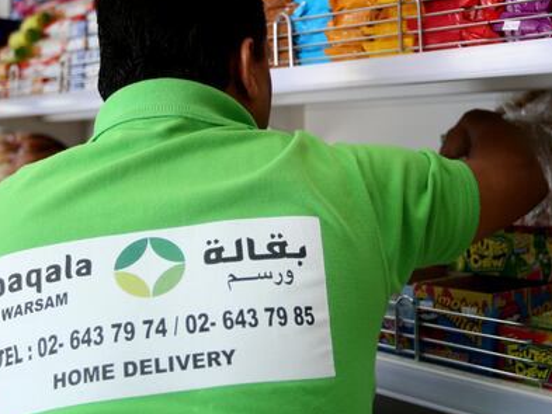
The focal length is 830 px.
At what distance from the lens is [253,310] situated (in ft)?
2.96

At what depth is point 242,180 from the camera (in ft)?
3.02

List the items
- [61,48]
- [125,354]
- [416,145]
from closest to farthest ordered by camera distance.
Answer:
[125,354] → [416,145] → [61,48]

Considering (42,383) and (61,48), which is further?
(61,48)

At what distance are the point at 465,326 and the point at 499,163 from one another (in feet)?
1.01

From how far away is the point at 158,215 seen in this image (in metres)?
0.91

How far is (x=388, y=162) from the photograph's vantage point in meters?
1.00

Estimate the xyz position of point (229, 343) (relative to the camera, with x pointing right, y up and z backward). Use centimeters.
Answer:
(-5, -14, -89)

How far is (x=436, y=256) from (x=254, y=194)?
0.88 feet

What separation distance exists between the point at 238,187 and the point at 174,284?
124 mm

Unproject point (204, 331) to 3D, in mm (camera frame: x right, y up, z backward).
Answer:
(-75, -132, -896)

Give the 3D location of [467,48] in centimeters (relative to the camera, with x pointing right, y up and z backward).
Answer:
(30, 25, -127)

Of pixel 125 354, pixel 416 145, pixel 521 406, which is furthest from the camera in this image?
pixel 416 145

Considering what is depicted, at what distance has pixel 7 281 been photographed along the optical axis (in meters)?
0.96

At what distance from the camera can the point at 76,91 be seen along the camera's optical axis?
2.25m

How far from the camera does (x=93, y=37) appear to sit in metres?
2.38

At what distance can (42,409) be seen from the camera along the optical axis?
3.03 ft

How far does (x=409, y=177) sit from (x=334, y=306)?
190 millimetres

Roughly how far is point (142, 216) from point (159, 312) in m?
0.10

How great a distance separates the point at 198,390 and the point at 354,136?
1.37m

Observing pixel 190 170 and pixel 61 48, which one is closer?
pixel 190 170

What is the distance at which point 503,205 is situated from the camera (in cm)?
113
